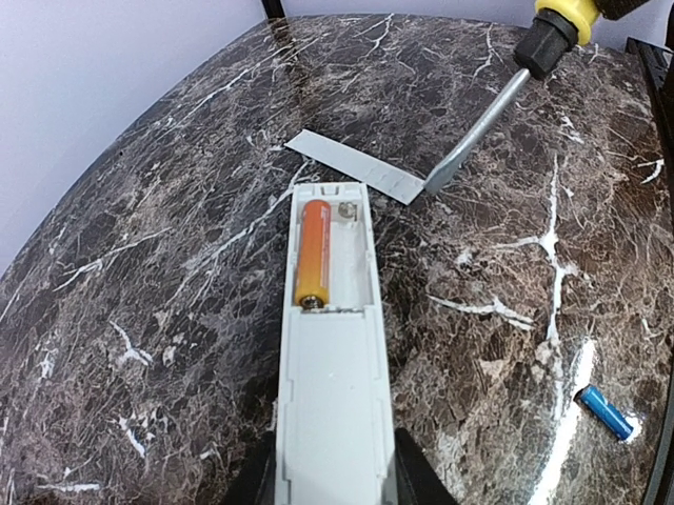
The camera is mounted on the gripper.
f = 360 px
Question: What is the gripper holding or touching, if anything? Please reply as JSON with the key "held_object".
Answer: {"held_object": "white remote control"}

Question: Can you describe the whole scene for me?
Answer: A white remote with its battery compartment open is seen over a dark brown marble-patterned table, with one orange battery inside and an empty slot beside it. A flat pale cover piece lies just beyond it, and a blue battery rests on the table to the right. A tool with a metal shaft and a yellow and black handle reaches in from the upper right.

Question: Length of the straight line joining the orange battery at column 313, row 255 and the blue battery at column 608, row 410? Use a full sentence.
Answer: The straight-line distance between the orange battery at column 313, row 255 and the blue battery at column 608, row 410 is 7.4 inches.

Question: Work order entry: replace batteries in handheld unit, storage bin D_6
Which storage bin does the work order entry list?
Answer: Bin D_6

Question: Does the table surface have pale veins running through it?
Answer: Yes, pale veins run across the dark surface.

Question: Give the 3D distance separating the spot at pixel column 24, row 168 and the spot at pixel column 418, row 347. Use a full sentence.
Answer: distance from the spot at pixel column 24, row 168 to the spot at pixel column 418, row 347 is roughly 22.5 inches

